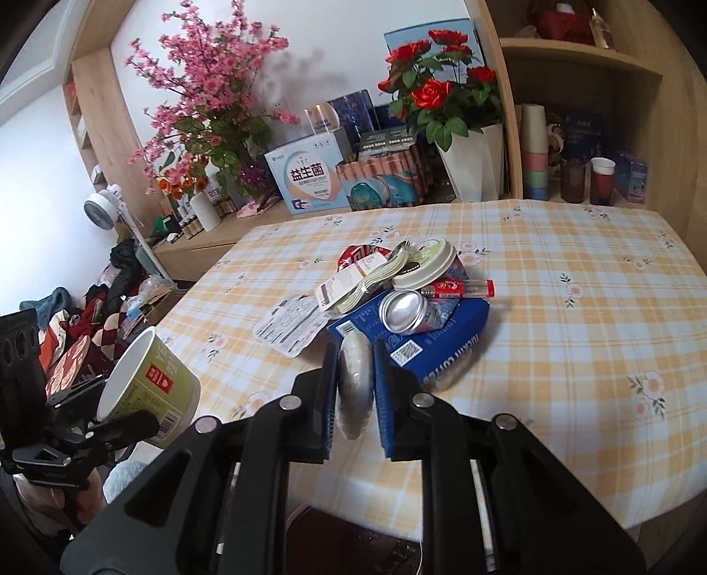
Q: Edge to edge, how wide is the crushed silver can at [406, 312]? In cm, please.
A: 6.1 centimeters
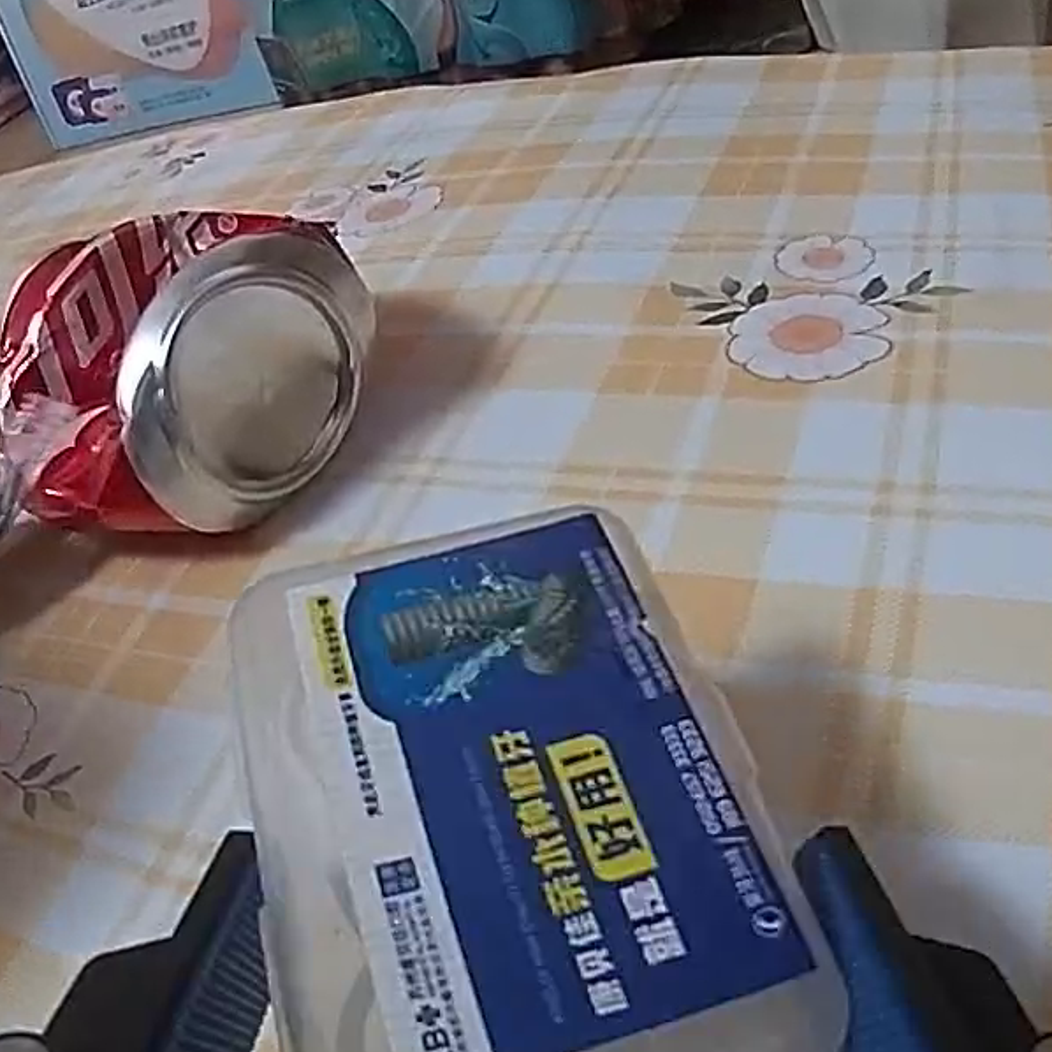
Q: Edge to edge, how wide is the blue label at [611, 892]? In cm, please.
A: 3.2 centimeters
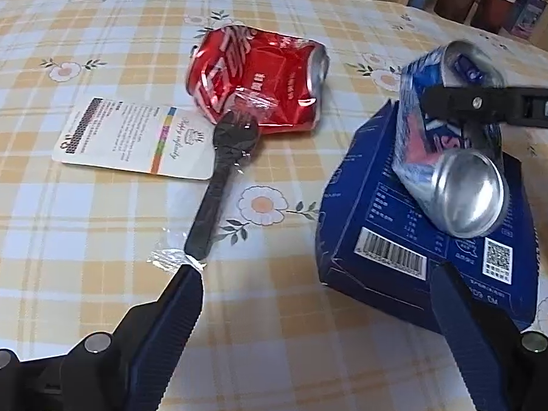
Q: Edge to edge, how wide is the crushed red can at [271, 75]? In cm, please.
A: 9.5 centimeters
